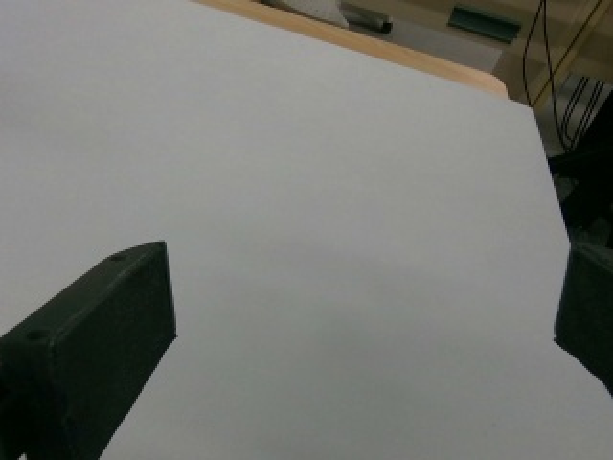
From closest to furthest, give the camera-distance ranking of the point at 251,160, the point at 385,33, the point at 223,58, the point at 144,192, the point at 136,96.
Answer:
the point at 144,192 < the point at 251,160 < the point at 136,96 < the point at 223,58 < the point at 385,33

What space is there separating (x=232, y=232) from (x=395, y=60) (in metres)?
0.30

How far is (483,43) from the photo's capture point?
121.4 centimetres

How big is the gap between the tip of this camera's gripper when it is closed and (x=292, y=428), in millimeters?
75

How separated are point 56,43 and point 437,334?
1.024 feet

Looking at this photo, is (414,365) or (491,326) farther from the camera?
(491,326)

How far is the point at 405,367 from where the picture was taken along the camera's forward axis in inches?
6.74

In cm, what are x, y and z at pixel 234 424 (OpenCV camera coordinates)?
(-2.5, 6.8, 14.6)

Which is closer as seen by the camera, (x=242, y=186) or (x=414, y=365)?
(x=414, y=365)

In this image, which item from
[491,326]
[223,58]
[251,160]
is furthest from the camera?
[223,58]

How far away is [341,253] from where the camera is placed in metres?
0.21

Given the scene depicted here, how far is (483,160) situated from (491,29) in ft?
3.68

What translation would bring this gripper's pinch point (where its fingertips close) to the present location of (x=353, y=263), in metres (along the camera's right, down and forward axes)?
(0.008, 0.008, 0.093)

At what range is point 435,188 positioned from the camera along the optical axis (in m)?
0.26

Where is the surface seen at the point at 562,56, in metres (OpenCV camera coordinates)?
(0.747, -0.507, 1.170)

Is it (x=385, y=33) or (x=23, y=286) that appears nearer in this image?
(x=23, y=286)

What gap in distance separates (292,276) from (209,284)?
0.121 ft

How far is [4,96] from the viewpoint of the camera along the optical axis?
246 mm

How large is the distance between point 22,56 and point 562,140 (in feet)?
4.94

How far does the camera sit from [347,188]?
242 mm

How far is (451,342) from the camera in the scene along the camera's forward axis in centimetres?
18.3

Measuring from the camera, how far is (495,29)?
118.0cm

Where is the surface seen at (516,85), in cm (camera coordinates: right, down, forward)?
(70.9, -48.9, 136.4)

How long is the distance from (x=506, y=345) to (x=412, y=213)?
87 millimetres

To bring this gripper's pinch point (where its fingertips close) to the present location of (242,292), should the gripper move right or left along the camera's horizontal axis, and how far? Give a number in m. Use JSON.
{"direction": "left", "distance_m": 0.043}

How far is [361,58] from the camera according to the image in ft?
1.20

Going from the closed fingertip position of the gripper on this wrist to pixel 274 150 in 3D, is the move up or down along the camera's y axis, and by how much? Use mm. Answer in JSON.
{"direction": "up", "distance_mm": 57}
